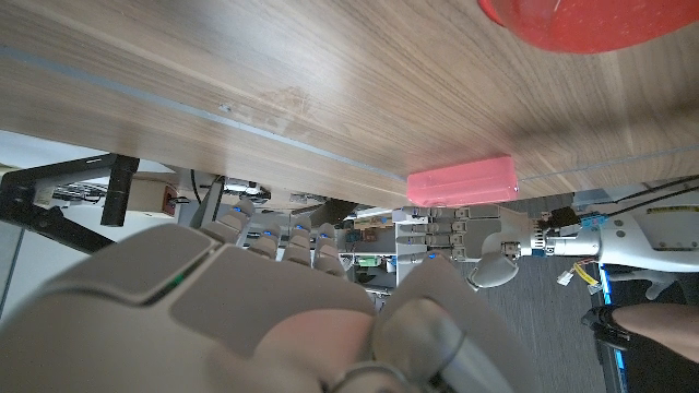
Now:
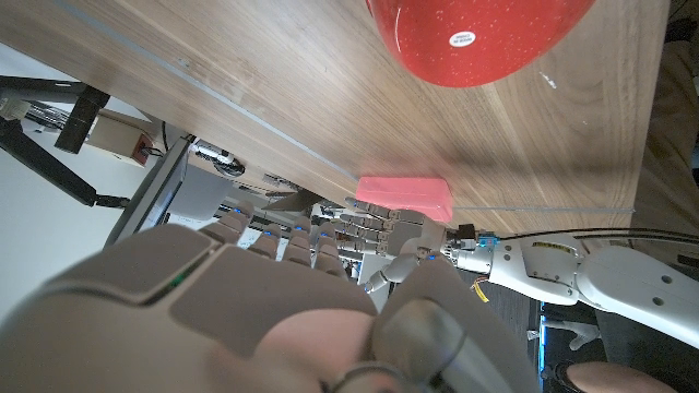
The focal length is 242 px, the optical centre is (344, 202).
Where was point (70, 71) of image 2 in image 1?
[98, 145]
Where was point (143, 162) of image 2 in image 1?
[172, 212]
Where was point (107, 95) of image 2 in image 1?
[137, 159]
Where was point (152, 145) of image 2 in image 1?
[177, 194]
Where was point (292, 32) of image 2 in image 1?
[360, 40]
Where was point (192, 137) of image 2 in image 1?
[222, 177]
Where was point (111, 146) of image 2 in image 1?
[142, 206]
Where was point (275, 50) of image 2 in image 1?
[336, 66]
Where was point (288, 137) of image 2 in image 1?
[332, 154]
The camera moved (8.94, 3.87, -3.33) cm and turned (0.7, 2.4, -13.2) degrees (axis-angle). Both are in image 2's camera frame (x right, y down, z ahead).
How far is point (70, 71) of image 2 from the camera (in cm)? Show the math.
Match in image 1: (98, 145)
Lens distortion: small, but non-square pixels can throw off triangulation
Estimated depth ≈ 44.4 cm
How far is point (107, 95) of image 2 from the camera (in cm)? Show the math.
Match in image 1: (137, 159)
Lens distortion: small, but non-square pixels can throw off triangulation
Estimated depth ≈ 53.3 cm
